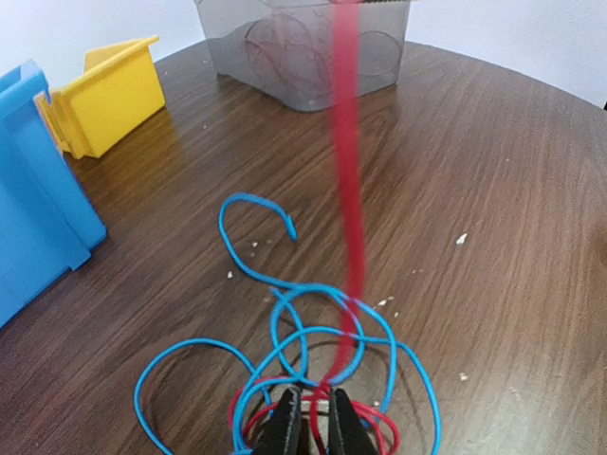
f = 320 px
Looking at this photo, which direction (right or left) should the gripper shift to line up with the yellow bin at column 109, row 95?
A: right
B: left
B
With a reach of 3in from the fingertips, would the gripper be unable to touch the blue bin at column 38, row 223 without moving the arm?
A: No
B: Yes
B
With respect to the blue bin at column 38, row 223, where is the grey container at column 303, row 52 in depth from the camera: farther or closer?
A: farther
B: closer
A
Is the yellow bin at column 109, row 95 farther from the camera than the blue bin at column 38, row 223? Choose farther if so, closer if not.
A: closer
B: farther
B
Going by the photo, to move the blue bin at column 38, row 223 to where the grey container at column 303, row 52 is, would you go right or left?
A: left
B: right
B
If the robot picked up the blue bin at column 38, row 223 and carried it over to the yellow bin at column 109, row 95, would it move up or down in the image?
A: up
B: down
A
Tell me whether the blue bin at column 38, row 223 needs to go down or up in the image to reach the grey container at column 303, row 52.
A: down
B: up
B
